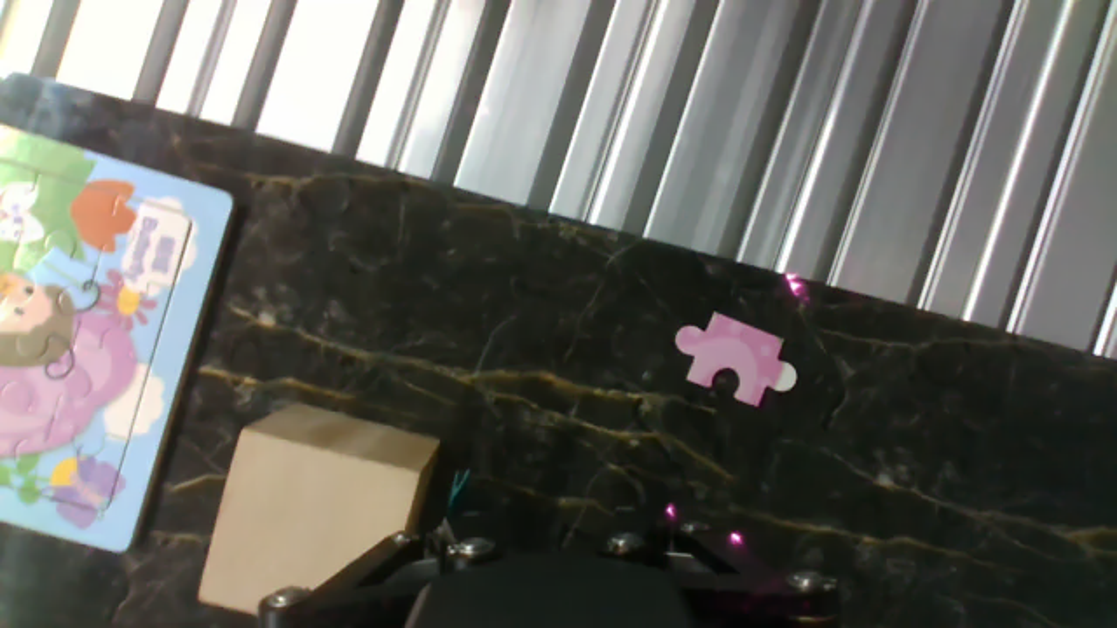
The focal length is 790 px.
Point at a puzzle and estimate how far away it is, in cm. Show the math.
Location: (110, 225)
Opposite edges: (10, 523), (118, 160)
Size in pixels = √((118 - 10)² + (523 - 160)²) = 379 px
True size ≈ 14.9 cm
Distance from the camera = focal length × true size / size in pixels = 790 × 14.9 / 379 = 31.1 cm
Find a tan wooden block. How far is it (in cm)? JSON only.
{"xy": [332, 470], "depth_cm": 25.8}
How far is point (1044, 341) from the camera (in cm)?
33.0
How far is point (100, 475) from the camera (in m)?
0.31
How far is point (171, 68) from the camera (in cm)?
31.5
